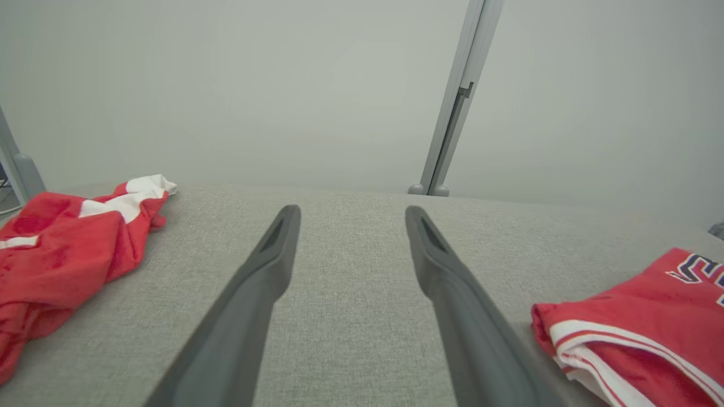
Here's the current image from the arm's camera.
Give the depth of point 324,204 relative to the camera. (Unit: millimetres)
361 mm
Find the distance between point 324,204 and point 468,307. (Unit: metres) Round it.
0.30 m
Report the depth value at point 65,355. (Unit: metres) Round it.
0.16 m
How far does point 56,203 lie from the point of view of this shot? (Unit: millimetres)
227 mm
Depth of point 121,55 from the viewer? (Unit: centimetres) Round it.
52 cm
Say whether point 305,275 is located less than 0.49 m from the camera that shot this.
Yes
